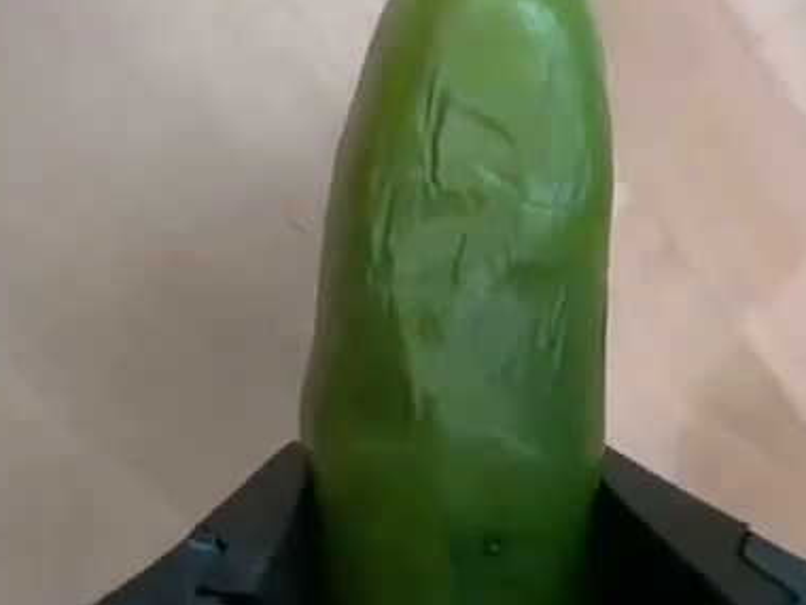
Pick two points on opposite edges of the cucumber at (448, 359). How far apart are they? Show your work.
Physical size ≈ 3.9 cm
Edge pixels: (309, 355), (600, 364)
Size in the image = √((600 - 309)² + (364 - 355)²) = 291 px
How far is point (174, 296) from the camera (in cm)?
17.0
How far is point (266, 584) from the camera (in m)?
0.066
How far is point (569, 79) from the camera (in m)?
0.085
